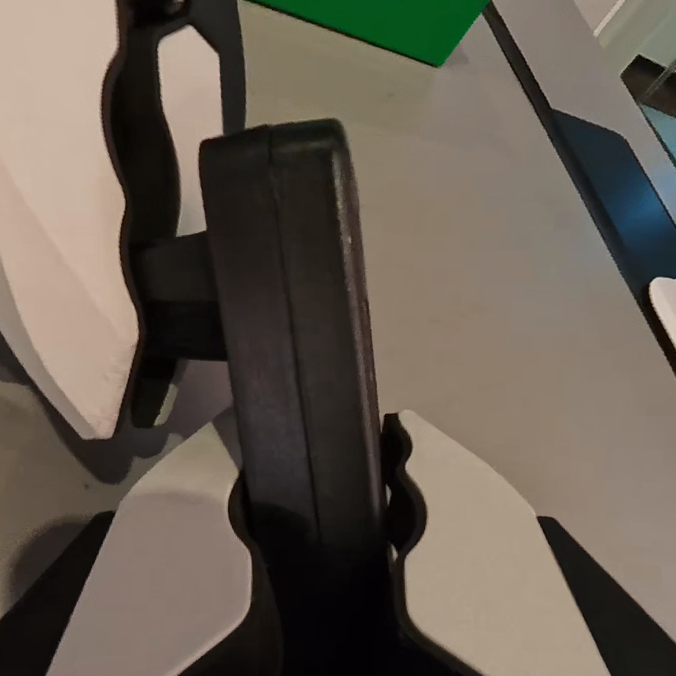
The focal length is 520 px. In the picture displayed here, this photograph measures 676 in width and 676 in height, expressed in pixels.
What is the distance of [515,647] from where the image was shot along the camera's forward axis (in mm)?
63

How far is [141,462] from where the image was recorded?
0.504 ft

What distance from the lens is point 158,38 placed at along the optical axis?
0.126 m

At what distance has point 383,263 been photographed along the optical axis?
26.0cm

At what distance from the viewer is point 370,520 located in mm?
88

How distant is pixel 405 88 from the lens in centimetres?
36.7

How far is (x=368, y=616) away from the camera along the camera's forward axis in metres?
0.087

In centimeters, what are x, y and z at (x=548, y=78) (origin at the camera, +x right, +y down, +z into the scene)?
(17.5, -20.2, 49.3)

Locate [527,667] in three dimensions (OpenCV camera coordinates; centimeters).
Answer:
(2.5, 4.3, 6.0)

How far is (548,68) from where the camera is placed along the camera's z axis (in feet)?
1.664

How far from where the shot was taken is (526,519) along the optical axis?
8.8cm
